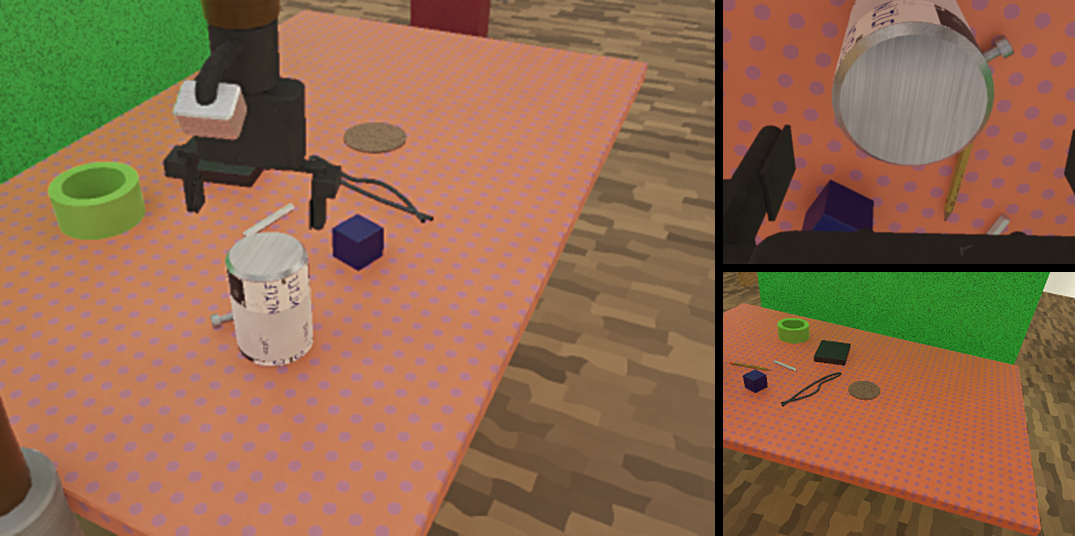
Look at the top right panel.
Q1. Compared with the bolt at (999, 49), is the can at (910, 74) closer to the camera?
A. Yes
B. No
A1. A.

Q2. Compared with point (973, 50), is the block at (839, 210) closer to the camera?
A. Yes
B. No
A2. B.

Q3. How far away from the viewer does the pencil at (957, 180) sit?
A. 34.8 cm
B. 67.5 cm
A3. A.

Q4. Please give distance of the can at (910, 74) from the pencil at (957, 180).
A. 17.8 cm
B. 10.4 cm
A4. A.

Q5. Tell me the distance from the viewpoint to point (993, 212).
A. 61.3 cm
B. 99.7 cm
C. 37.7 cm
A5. C.

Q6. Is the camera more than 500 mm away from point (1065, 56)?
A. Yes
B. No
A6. B.

